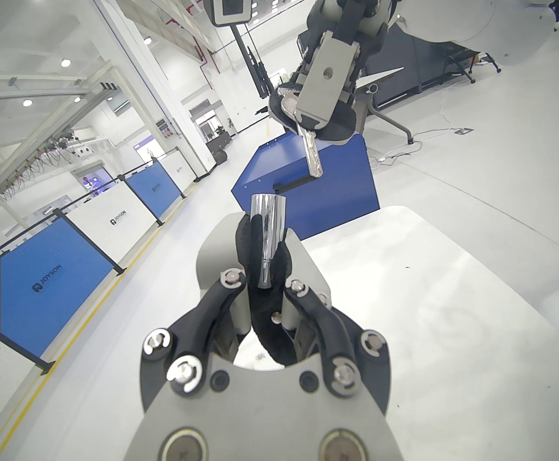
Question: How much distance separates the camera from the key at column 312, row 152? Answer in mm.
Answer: Roughly 116 millimeters

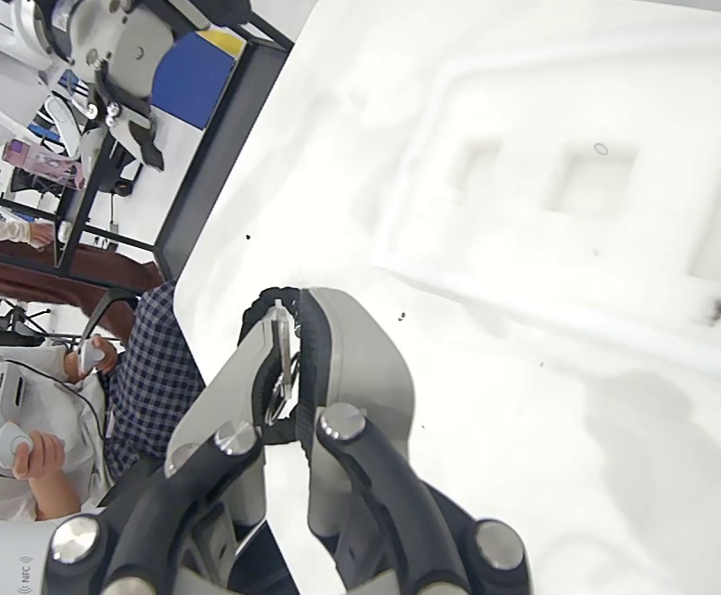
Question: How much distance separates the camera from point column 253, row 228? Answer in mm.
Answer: Roughly 633 millimeters

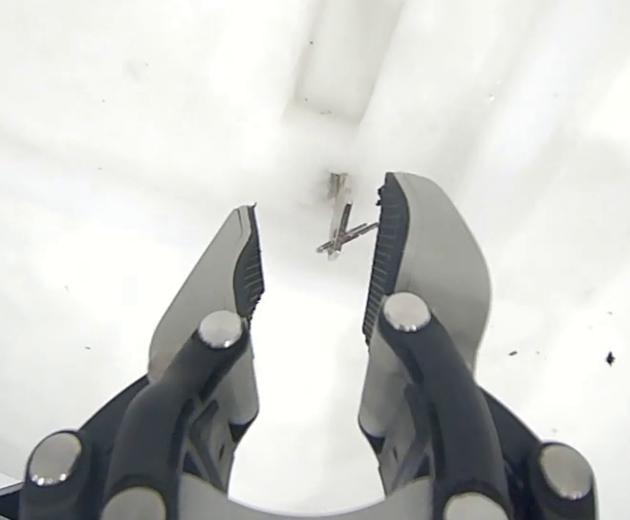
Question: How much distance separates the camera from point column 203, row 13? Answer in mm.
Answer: Roughly 138 millimeters

